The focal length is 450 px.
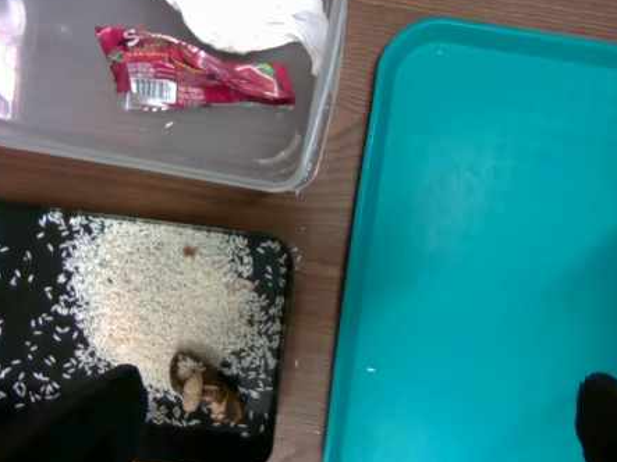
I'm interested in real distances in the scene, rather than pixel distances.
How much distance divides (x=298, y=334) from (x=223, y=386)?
7.2 centimetres

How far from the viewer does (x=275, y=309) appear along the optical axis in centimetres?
37.7

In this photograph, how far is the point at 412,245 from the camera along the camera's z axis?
14.31 inches

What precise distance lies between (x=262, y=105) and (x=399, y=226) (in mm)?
145

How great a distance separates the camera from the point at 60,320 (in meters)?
0.396

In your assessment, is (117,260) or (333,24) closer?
(333,24)

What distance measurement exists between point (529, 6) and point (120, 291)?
40.4cm

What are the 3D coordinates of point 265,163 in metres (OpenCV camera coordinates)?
(-0.033, -0.054, 0.368)

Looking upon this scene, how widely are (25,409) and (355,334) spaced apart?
28.3 cm

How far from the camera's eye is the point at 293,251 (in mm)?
375

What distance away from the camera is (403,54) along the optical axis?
1.159 ft

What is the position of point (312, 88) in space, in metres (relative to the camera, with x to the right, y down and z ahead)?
(0.004, -0.112, 0.358)

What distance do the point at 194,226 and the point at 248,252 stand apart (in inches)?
1.86

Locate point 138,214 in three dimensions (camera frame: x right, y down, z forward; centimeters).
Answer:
(-13.7, -1.3, 38.7)

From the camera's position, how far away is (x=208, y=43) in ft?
1.095

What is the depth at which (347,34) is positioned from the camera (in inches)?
14.13

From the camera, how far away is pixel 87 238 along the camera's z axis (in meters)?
0.389

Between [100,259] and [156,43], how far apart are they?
176 mm

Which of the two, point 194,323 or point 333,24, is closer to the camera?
point 333,24

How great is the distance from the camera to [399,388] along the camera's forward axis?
373mm

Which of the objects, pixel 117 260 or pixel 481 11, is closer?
pixel 481 11
